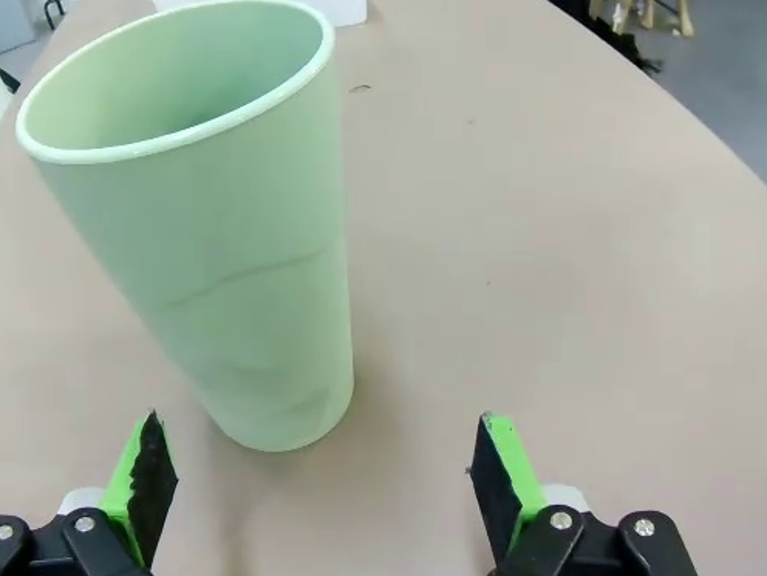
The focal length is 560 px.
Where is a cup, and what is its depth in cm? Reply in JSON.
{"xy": [206, 246], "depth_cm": 12.9}
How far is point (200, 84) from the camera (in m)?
0.18
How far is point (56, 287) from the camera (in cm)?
31.8
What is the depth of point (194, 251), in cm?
12.9
